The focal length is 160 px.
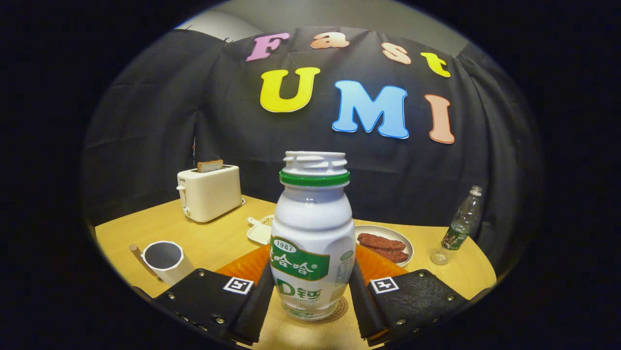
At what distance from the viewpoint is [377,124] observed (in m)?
0.630

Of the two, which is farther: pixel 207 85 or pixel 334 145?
pixel 207 85

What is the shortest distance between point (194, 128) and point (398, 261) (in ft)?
4.873

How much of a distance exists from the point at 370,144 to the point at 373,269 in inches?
25.80

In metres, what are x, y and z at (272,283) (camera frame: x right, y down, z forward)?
(-0.032, 0.088, 0.093)

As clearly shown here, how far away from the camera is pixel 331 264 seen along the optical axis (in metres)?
0.081

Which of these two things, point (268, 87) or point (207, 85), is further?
point (207, 85)

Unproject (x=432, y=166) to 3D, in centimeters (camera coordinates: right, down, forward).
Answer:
(54.9, -7.7, 59.3)

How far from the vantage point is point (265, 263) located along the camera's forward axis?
10.1 cm

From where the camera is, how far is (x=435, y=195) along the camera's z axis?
60.5 centimetres

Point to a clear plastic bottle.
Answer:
(459, 226)

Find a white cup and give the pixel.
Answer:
(165, 260)

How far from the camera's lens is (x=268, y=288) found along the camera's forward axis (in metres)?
0.079

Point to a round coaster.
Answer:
(339, 311)

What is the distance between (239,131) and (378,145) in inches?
29.88

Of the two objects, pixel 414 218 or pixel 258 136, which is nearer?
pixel 414 218

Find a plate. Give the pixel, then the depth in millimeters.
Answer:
[409, 250], 301 millimeters

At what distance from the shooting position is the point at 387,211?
680mm

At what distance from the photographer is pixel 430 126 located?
564mm

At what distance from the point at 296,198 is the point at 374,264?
0.265 feet

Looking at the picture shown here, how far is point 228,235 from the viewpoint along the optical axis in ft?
1.156

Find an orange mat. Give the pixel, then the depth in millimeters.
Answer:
[247, 264], 94 millimeters

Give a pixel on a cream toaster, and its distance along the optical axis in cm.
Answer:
(209, 191), 39.3 cm
